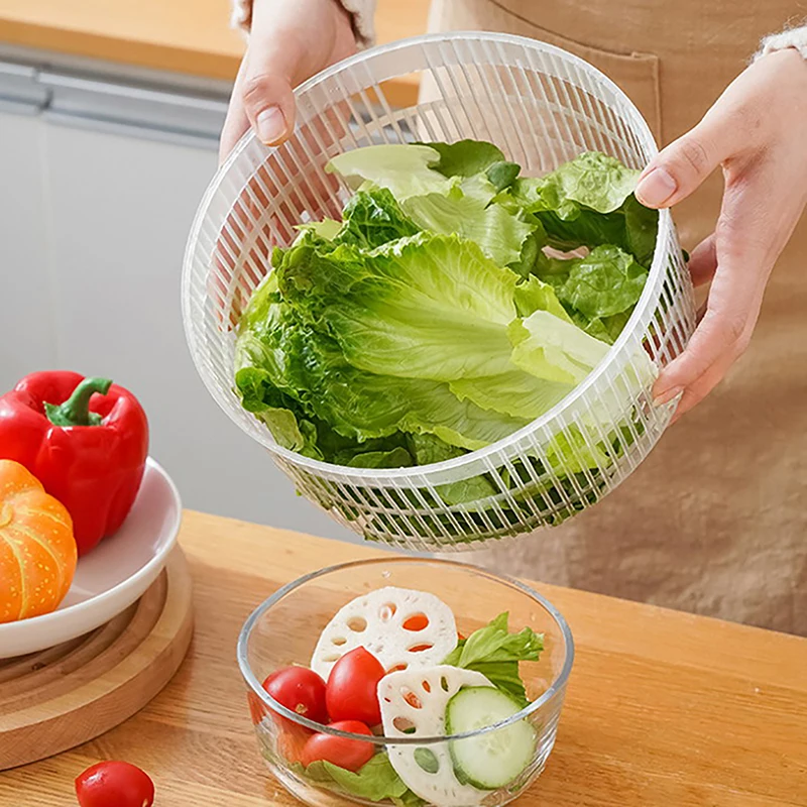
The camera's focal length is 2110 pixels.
- Guess how far the clear plastic salad spinner basket seen at [530, 137] is from the lens.
1) 200.4 cm 2) 402.3 cm 3) 99.9 cm 4) 49.7 cm
- 3
- Checking: how far is the spot at [579, 441] from my camera right now?
1) 41.6 cm 2) 84.5 cm 3) 171.7 cm 4) 20.5 cm
- 2
- Please estimate how far the glass bowl rim seen at [402, 740] lies from the spot at [7, 662].
1) 13.1 cm 2) 7.9 cm 3) 4.8 cm 4) 21.6 cm
- 4
- What's the spatial distance between the cherry tomato seen at [355, 688] and the crinkled lettuce leaf seen at [407, 304]?
1) 27.2 cm 2) 10.2 cm 3) 16.7 cm
- 3
- So is the spot at [449, 528] further from the camera than 50 cm, would you say?
1) No 2) Yes
- 2
